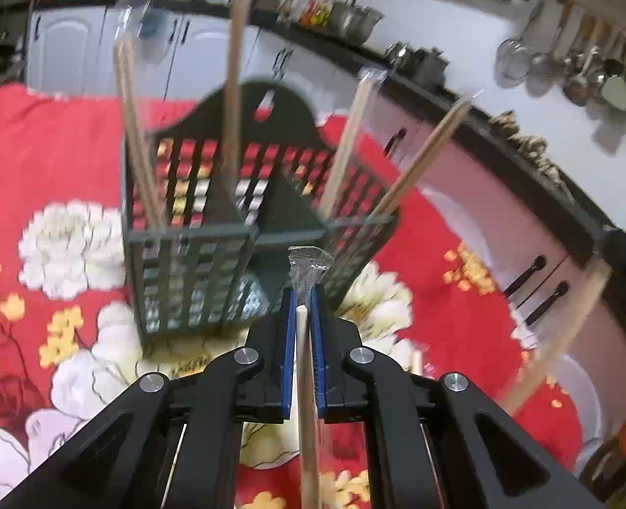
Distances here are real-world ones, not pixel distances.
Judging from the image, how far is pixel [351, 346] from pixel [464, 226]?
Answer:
roughly 49.0 cm
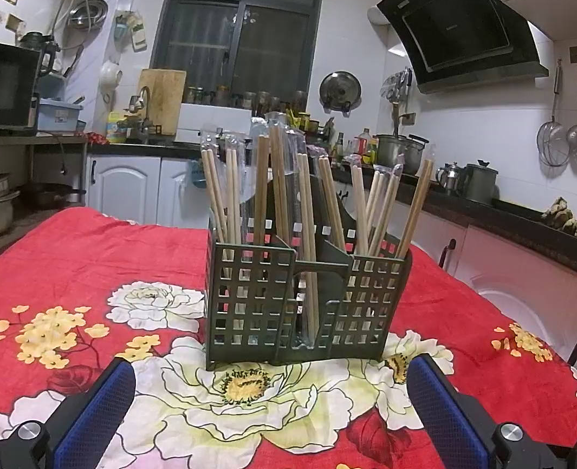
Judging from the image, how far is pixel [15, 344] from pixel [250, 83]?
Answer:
roughly 236.1 cm
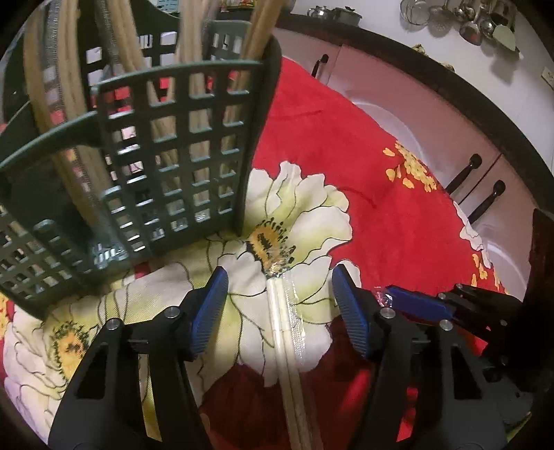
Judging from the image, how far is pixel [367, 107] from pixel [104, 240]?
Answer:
roughly 45.7 cm
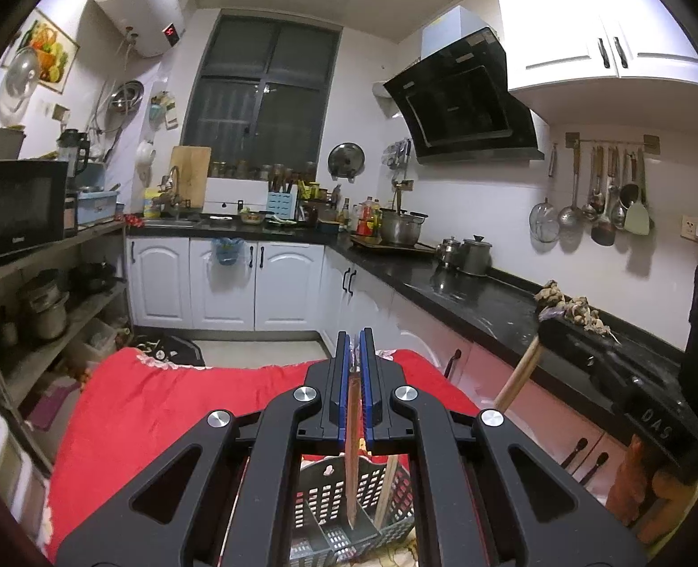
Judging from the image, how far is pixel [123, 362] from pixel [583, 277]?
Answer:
roughly 138.0 cm
